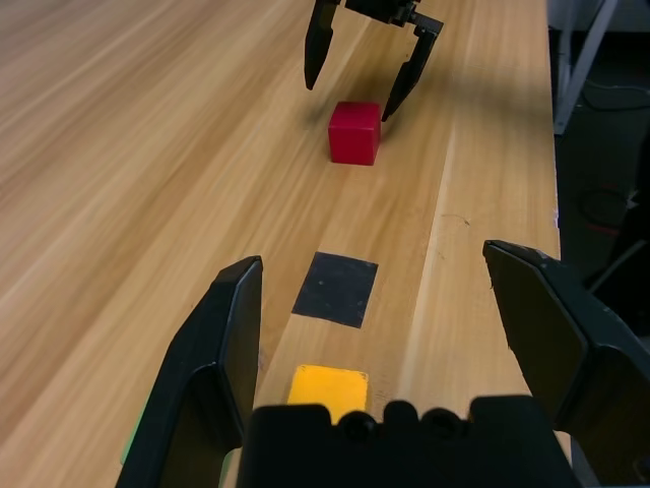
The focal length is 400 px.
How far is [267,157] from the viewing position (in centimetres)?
39.6

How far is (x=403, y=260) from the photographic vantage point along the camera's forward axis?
0.306 metres

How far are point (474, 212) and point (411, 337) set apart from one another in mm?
126

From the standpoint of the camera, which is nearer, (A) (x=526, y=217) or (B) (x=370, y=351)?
(B) (x=370, y=351)

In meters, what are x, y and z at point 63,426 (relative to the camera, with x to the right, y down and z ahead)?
(-0.162, 0.111, 0.247)

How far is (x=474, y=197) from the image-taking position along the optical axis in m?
0.339

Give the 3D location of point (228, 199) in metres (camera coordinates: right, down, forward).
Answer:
(-0.088, -0.042, 0.364)

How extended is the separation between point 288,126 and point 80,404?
1.005 ft

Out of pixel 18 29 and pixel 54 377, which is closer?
pixel 54 377

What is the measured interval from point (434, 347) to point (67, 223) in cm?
33.1

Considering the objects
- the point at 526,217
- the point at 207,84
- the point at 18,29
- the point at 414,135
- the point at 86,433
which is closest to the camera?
the point at 86,433

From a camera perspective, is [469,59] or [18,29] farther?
[18,29]

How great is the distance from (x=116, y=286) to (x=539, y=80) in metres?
0.466

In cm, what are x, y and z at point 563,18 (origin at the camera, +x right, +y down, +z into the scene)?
(93.2, -89.1, 155.7)

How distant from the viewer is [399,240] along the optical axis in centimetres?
31.9

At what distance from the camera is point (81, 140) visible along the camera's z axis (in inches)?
17.19

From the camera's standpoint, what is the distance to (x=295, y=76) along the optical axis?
18.86 inches

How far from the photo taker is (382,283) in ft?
0.970

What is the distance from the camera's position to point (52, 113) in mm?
474

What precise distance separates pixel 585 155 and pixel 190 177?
1496 mm

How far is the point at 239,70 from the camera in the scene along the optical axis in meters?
0.498

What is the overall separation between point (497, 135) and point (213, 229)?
11.04 inches

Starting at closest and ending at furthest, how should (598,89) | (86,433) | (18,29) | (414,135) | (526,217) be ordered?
(86,433) < (526,217) < (414,135) < (18,29) < (598,89)
